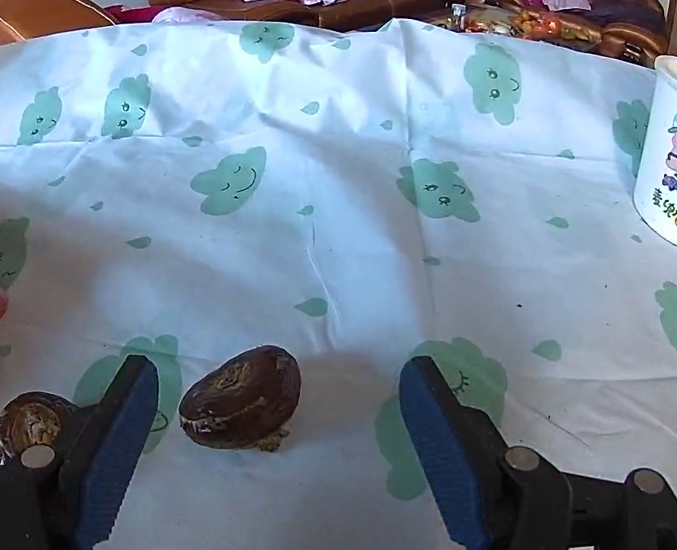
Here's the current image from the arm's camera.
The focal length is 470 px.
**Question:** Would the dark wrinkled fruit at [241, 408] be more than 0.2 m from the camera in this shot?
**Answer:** No.

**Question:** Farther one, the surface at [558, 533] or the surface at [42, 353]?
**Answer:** The surface at [42, 353].

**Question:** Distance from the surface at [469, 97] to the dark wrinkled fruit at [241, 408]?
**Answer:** 0.269 m.

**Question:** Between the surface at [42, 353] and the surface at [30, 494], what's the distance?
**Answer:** 0.138 m.

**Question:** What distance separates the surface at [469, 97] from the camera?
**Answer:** 0.307 m.

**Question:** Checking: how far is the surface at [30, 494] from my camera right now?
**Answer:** 0.057 m.

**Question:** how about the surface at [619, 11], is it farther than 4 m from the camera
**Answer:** No.

